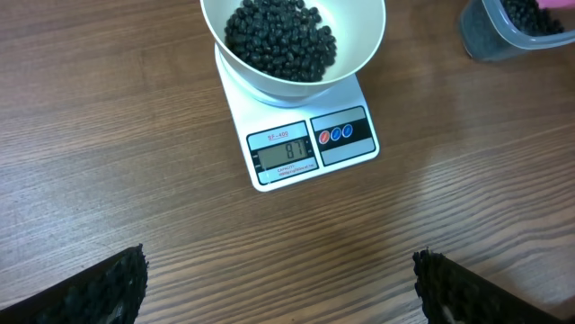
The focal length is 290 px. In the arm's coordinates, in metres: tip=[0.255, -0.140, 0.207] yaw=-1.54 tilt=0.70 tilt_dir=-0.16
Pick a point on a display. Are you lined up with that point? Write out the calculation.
Display: pixel (282, 154)
Where the gripper would land if it went straight down: (253, 241)
Error right in the picture: about 0.027 m
Error up in the picture: about 0.090 m
Picture right, in the arm's axes = (cos(yaw), sin(yaw)) = (cos(-1.54), sin(-1.54)) = (0.031, -1.000)
Picture up, in the arm's axes = (-sin(yaw), cos(yaw)) = (1.000, 0.031)
Move = error right * picture right + error up * picture up = 0.027 * (0.031, -1.000) + 0.090 * (1.000, 0.031) = (0.091, -0.024) m
Target = tip + move = (0.255, -0.140) + (0.091, -0.024) = (0.346, -0.164) m
Distance to move = sqrt(0.091^2 + (-0.024)^2) = 0.094 m
Lined up (within 0.02 m)? 0.094 >= 0.02, so no
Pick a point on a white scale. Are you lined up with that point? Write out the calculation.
White scale: pixel (308, 136)
Where the gripper would land if it went straight down: (253, 241)
Error right in the picture: about 0.054 m
Error up in the picture: about 0.112 m
Picture right, in the arm's axes = (cos(yaw), sin(yaw)) = (cos(-1.54), sin(-1.54)) = (0.031, -1.000)
Picture up, in the arm's axes = (-sin(yaw), cos(yaw)) = (1.000, 0.031)
Move = error right * picture right + error up * picture up = 0.054 * (0.031, -1.000) + 0.112 * (1.000, 0.031) = (0.114, -0.051) m
Target = tip + move = (0.255, -0.140) + (0.114, -0.051) = (0.369, -0.191) m
Distance to move = sqrt(0.114^2 + (-0.051)^2) = 0.125 m
Lined up (within 0.02 m)? 0.125 >= 0.02, so no
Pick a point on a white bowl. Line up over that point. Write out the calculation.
White bowl: pixel (354, 17)
Where the gripper would land if it went straight down: (253, 241)
Error right in the picture: about 0.092 m
Error up in the picture: about 0.229 m
Picture right, in the arm's axes = (cos(yaw), sin(yaw)) = (cos(-1.54), sin(-1.54)) = (0.031, -1.000)
Picture up, in the arm's axes = (-sin(yaw), cos(yaw)) = (1.000, 0.031)
Move = error right * picture right + error up * picture up = 0.092 * (0.031, -1.000) + 0.229 * (1.000, 0.031) = (0.232, -0.085) m
Target = tip + move = (0.255, -0.140) + (0.232, -0.085) = (0.487, -0.225) m
Distance to move = sqrt(0.232^2 + (-0.085)^2) = 0.247 m
Lined up before moving (within 0.02 m)? 0.247 >= 0.02, so no
